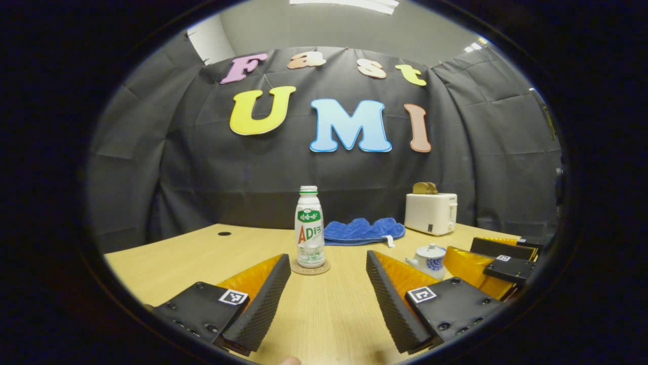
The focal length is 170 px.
**Depth comparison between the white bottle and the point at (267, 79): which is farther? (Use "missing" if it's out of view.)**
the point at (267, 79)

**How far into the scene is the round cork coaster, counting from the camera (m)? (Use "missing" if it's out of view.)**
0.289 meters

**Where in the image do you see the teapot, and how far from the camera (in m)? (Use "missing" if it's out of view.)**
(429, 259), 0.190 meters

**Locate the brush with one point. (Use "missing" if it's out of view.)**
missing

**Any idea how far the point at (226, 206) is from the point at (214, 124) (m)?**
0.484 meters

